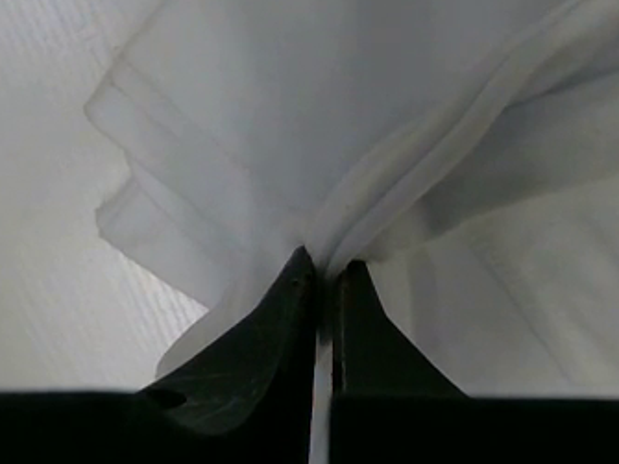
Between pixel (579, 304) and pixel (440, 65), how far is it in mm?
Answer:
approx. 91mm
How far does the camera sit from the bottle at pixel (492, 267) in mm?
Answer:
bottle not found
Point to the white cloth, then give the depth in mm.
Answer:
(342, 47), 203mm
